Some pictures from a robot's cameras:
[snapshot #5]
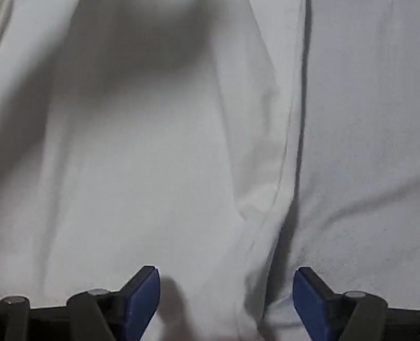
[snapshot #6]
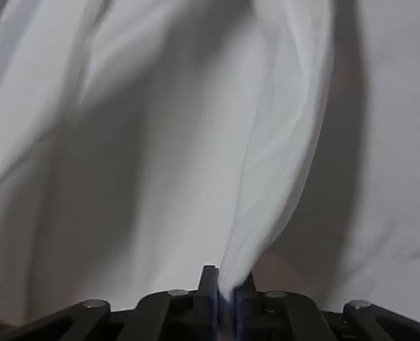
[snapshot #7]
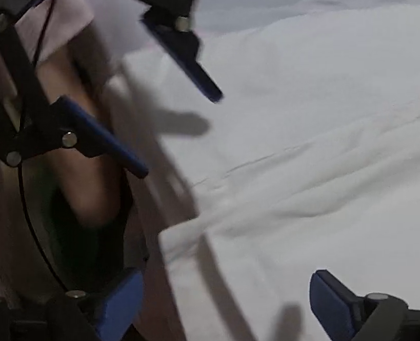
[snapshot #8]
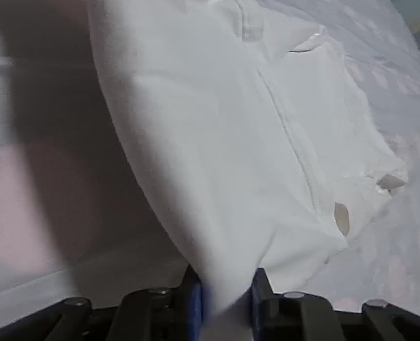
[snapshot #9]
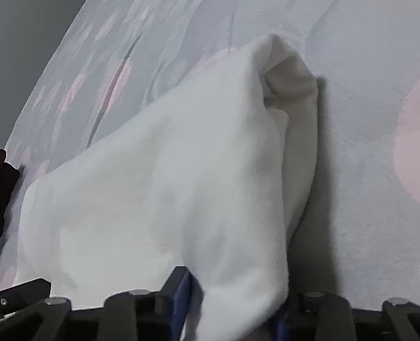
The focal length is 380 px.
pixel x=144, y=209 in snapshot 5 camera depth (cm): 19.4
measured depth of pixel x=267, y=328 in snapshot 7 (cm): 16.8
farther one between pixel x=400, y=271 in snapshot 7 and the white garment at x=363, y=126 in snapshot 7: white garment at x=363, y=126 in snapshot 7
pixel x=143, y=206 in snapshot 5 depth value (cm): 19.5
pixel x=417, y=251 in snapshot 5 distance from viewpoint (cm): 15.2
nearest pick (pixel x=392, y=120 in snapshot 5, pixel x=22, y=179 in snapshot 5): pixel x=392, y=120 in snapshot 5
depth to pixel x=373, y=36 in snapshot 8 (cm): 83.8
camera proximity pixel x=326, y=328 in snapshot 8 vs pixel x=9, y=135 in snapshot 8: pixel x=326, y=328 in snapshot 8
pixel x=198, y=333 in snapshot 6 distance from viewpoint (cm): 9.2
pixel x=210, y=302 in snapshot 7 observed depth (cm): 17.6
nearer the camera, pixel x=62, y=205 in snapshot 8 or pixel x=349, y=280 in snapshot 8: pixel x=62, y=205 in snapshot 8
